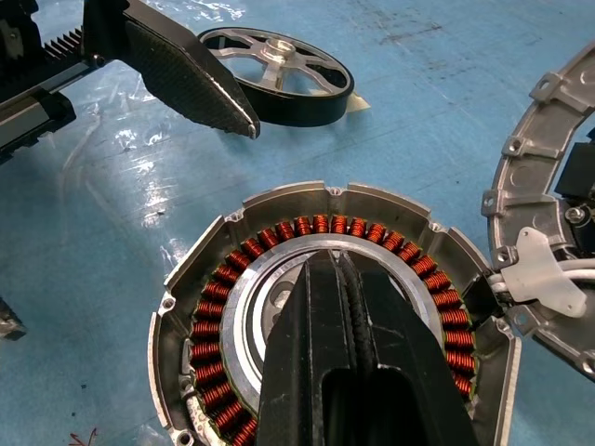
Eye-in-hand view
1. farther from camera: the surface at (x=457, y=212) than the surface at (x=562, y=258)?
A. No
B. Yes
B. Yes
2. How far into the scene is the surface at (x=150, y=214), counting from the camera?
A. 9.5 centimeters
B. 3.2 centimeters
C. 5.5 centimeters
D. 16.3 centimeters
D. 16.3 centimeters
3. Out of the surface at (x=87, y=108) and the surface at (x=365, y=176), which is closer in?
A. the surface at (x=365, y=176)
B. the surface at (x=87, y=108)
A. the surface at (x=365, y=176)
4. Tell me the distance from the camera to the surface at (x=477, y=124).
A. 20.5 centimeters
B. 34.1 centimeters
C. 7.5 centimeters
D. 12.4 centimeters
A. 20.5 centimeters
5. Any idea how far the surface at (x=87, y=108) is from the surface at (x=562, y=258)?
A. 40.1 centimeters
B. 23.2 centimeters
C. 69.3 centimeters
B. 23.2 centimeters
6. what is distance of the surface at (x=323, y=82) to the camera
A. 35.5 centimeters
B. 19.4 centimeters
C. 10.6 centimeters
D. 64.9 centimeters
B. 19.4 centimeters
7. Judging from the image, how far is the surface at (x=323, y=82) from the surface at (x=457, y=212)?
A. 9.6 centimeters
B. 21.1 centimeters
A. 9.6 centimeters
